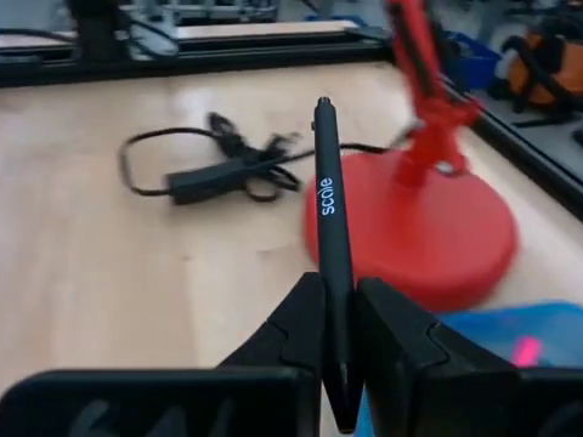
Question: Identify whichever of pixel column 169, row 245 and the thin black pen at column 324, row 193 lies farther from the camera.
Answer: Pixel column 169, row 245.

Question: Identify whichever of pixel column 452, row 324 and pixel column 83, row 97 lies farther from the camera.
Answer: Pixel column 83, row 97.

Question: Identify whichever of pixel column 57, row 298 and pixel column 544, row 225 lies farther from the camera.
Answer: Pixel column 544, row 225.

Question: Identify whichever of pixel column 253, row 202 and pixel column 4, row 129 lies farther from the camera.
Answer: Pixel column 4, row 129.

Question: Using depth, how far is pixel column 544, row 225 from the thin black pen at column 324, row 193 (centimetres)?
Answer: 25.5 cm.

